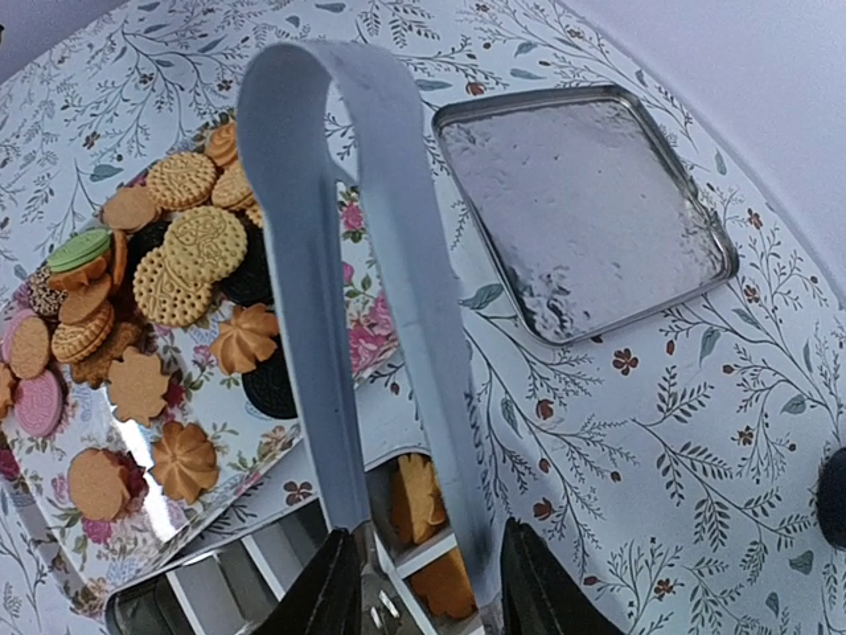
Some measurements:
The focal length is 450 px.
Which horizontal direction in the camera image points from the flower-shaped orange cookie located at column 245, row 343 toward the green cookie located at column 93, row 244: left or right? Return JSON.
Answer: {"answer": "left"}
Is it wrong to say that the flower-shaped orange cookie located at column 245, row 343 sits left of the green cookie located at column 93, row 244 from the camera's point of view? Return JSON.
Answer: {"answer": "yes"}
To centre the metal tin located at column 703, row 244 in the shot, which way should the camera pan, left or right? Return JSON.
Answer: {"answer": "right"}
